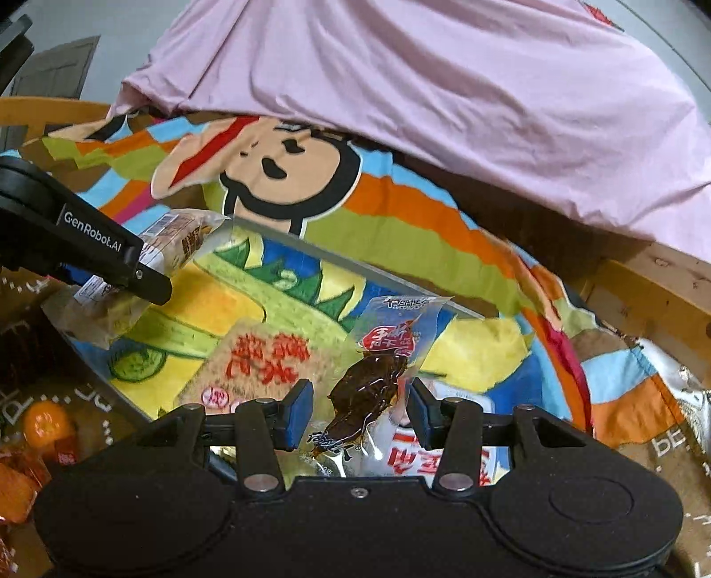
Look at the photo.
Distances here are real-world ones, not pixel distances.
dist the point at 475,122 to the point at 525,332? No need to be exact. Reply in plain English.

It comes to 0.37m.

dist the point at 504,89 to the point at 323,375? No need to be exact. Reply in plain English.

It comes to 0.55m.

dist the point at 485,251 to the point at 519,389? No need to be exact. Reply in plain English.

It comes to 0.26m.

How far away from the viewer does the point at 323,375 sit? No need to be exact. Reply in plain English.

0.21m, roughly.

